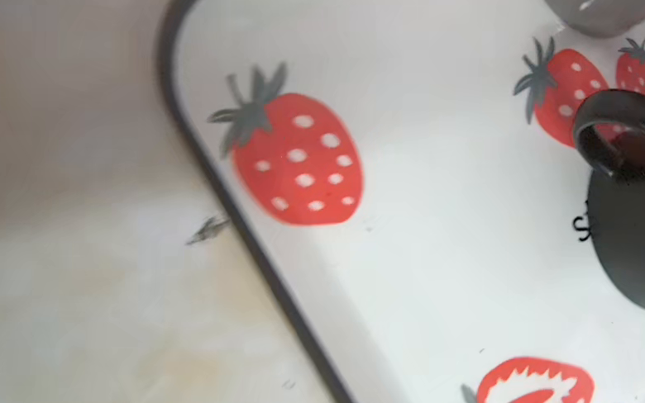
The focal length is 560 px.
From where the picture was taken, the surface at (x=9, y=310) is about 0.21 metres away.
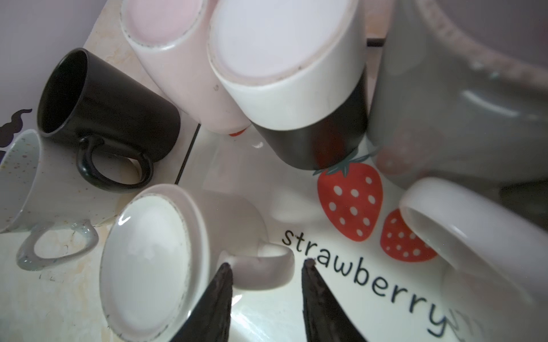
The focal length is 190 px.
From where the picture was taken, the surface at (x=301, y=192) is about 0.16 metres away.
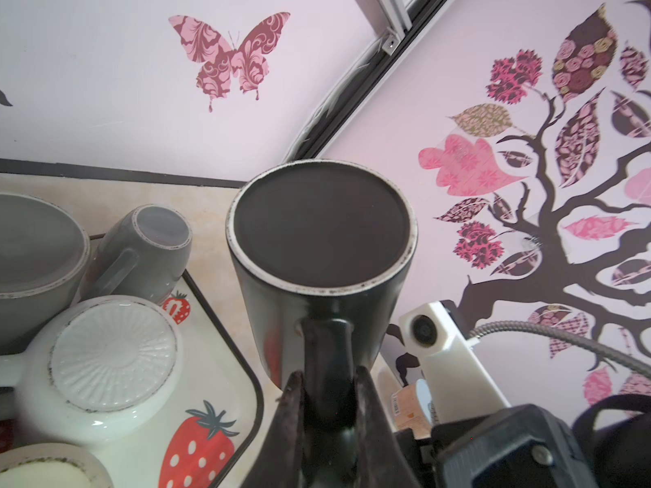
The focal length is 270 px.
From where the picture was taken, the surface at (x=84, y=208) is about 0.32 metres away.
